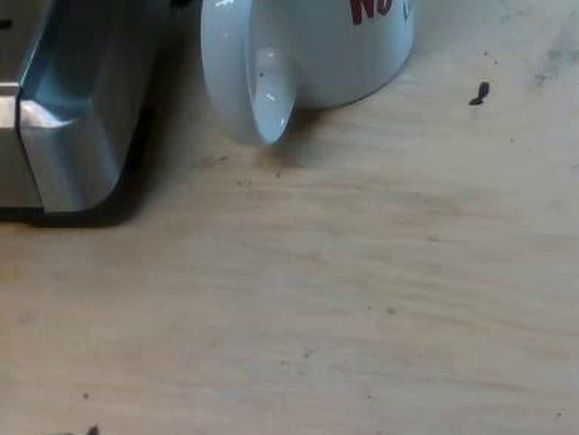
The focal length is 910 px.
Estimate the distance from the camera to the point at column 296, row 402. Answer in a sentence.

The point at column 296, row 402 has a depth from the camera of 30.1 centimetres.

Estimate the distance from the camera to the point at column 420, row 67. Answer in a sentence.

The point at column 420, row 67 has a depth from the camera of 38.3 centimetres.

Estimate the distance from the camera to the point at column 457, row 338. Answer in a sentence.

The point at column 457, row 338 has a depth from the camera of 30.5 centimetres.

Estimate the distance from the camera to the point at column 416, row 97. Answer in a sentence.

The point at column 416, row 97 has a depth from the camera of 37.3 centimetres.

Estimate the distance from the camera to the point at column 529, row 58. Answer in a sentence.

The point at column 529, row 58 has a depth from the camera of 37.6 centimetres.

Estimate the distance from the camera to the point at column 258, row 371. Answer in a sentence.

The point at column 258, row 371 has a depth from the camera of 31.1 centimetres.

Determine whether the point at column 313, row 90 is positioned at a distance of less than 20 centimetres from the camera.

no

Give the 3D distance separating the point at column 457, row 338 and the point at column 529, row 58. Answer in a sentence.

The straight-line distance between the point at column 457, row 338 and the point at column 529, row 58 is 13.4 centimetres.

